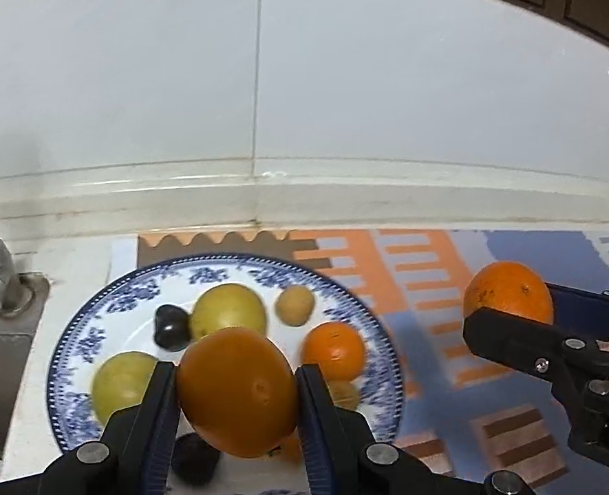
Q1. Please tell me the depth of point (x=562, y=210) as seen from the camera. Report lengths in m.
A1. 0.504 metres

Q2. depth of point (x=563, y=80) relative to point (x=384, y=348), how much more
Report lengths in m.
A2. 0.136 metres

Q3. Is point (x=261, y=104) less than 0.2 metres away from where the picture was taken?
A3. No

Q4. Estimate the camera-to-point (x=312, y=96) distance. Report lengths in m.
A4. 0.361 metres

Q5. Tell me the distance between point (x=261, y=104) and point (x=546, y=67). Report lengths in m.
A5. 0.328 metres

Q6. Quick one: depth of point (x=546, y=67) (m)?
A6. 0.394 metres

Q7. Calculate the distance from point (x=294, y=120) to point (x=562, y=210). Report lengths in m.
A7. 0.393 metres

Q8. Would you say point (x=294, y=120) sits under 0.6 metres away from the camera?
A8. Yes

